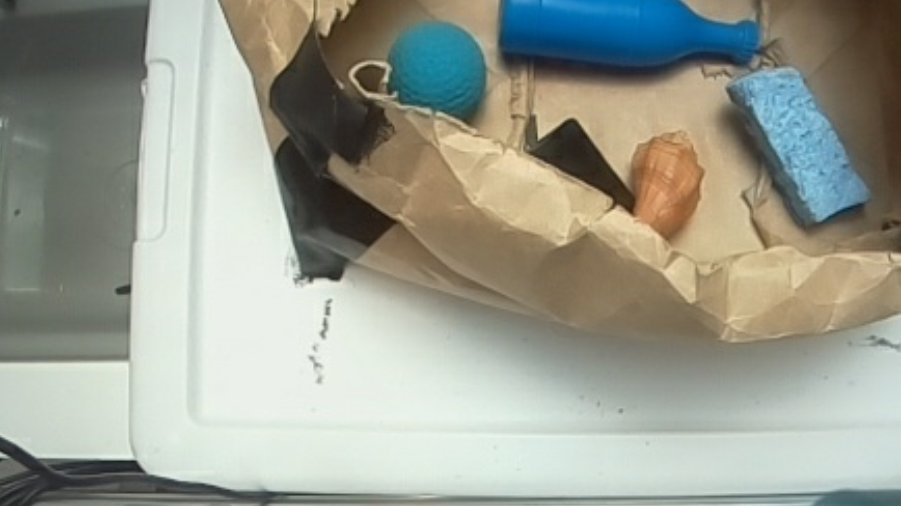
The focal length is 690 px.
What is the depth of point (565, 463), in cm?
28.2
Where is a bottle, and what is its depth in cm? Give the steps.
Pixel: (619, 19)
Opposite edges: (498, 10), (760, 42)
Size in pixels = sqrt((760 - 498)**2 + (42 - 10)**2) = 264 px
True size ~ 11.2 cm
Depth = focal length * true size / size in pixels = 690 * 11.2 / 264 = 29.3 cm
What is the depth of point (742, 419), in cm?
28.3
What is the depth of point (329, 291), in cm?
28.9
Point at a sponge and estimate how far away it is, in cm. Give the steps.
Pixel: (796, 146)
Opposite edges: (758, 70), (837, 214)
Size in pixels = sqrt((837 - 758)**2 + (214 - 70)**2) = 164 px
True size ~ 6.6 cm
Depth = focal length * true size / size in pixels = 690 * 6.6 / 164 = 27.8 cm
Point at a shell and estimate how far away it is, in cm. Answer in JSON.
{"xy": [665, 183], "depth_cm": 27.1}
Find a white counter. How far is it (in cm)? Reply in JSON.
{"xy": [590, 380], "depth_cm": 28.5}
